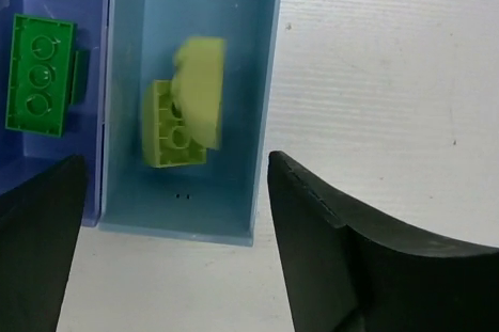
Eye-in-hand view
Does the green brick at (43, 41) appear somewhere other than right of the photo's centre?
yes
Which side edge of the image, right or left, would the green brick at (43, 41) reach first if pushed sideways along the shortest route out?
left
